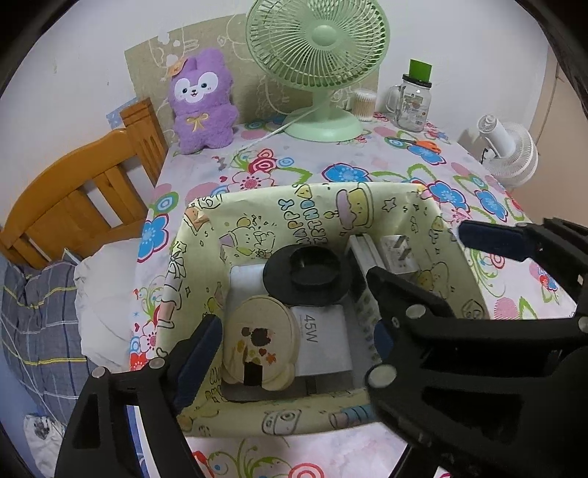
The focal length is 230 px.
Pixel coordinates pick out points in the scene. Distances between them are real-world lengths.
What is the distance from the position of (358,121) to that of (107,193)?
2.156ft

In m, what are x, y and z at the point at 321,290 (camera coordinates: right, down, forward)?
(0.019, 0.026, 0.173)

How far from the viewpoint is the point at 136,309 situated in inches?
8.26

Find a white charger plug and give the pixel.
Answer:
(399, 256)

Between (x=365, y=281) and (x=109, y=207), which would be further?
(x=109, y=207)

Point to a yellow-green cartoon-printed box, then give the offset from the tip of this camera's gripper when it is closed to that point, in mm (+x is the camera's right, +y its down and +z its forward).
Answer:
(301, 210), offset (4, -71, 40)

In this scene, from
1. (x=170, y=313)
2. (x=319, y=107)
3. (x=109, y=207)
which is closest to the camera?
(x=170, y=313)

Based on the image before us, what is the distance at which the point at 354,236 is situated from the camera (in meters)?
0.188

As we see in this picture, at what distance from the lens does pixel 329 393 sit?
14.3 centimetres

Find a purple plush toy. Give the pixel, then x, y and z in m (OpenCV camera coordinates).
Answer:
(202, 103), at (-0.173, -0.283, 0.320)

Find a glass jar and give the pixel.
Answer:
(413, 103)

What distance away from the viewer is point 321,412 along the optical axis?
0.274 feet

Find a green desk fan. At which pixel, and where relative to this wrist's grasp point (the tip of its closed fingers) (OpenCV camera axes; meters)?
(320,66), offset (0.035, -0.312, 0.111)

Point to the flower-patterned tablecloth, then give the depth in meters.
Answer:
(331, 162), 0.346 meters

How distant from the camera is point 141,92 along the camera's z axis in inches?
12.15

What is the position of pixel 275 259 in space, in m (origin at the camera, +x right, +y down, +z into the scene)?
(-0.017, 0.002, 0.188)

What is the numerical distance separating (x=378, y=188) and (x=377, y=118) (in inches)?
18.13

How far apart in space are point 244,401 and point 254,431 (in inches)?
3.40

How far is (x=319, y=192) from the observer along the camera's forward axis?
16.2cm

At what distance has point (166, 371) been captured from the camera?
68mm

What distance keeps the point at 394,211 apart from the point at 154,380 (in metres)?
0.198

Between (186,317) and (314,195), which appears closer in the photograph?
(186,317)

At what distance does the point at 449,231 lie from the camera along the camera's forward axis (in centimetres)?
13.4
